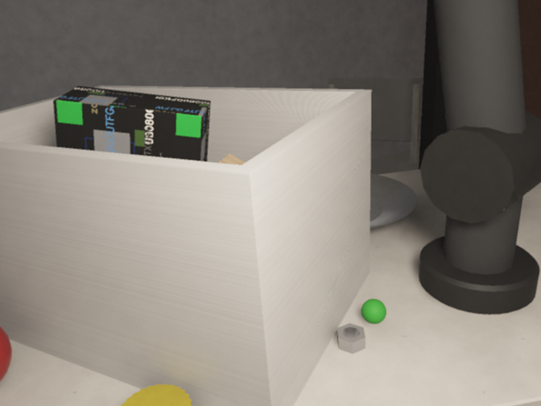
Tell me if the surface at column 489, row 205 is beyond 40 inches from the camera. No.
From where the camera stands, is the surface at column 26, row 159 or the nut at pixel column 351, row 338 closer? The surface at column 26, row 159 sits closer.
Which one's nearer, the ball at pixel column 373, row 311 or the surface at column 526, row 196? The ball at pixel column 373, row 311 is in front.
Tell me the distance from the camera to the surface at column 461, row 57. About 17.4 inches from the camera.
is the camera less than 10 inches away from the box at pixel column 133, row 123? No.
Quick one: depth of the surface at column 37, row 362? It's about 18.9 inches away.
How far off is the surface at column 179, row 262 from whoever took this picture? It's about 13.7 inches away.
